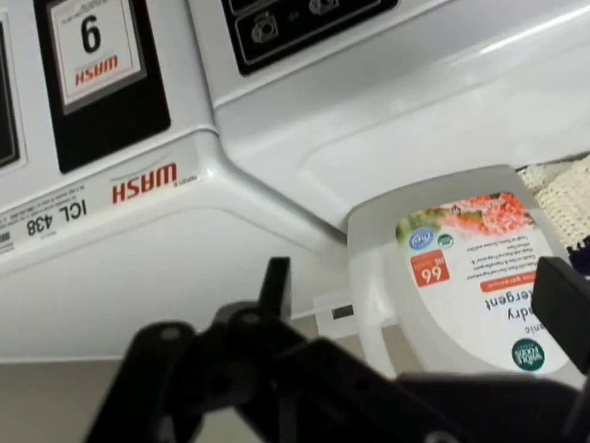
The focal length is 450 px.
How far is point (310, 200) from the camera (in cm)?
38.6
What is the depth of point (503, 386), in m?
0.094
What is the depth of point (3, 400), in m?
0.830
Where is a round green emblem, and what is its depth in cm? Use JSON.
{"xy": [527, 355], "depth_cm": 32.8}
